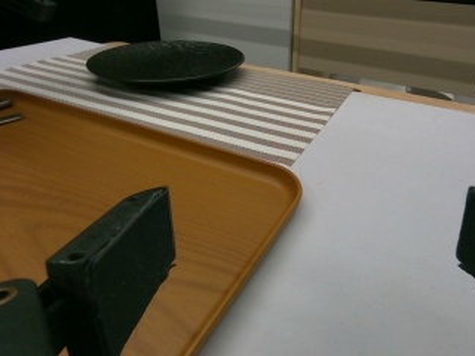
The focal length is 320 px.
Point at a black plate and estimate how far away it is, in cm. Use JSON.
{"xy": [161, 63], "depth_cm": 47.0}
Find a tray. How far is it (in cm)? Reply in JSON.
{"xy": [64, 160], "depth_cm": 25.7}
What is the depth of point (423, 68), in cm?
132.4
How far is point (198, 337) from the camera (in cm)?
13.5
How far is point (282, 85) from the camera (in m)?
0.437
